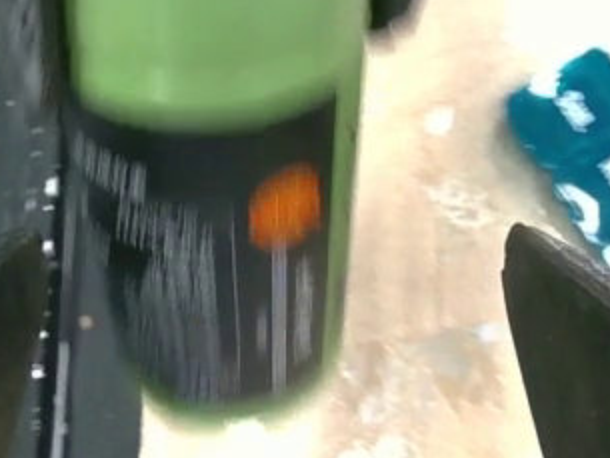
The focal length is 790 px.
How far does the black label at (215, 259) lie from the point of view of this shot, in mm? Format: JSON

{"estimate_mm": 121}

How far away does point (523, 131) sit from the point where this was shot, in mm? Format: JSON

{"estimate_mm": 259}

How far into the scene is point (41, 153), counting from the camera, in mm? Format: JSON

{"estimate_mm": 309}

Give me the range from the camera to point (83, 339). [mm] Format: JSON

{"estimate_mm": 307}

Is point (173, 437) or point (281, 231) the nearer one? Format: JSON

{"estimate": "point (281, 231)"}

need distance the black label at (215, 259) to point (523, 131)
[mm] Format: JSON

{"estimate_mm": 166}

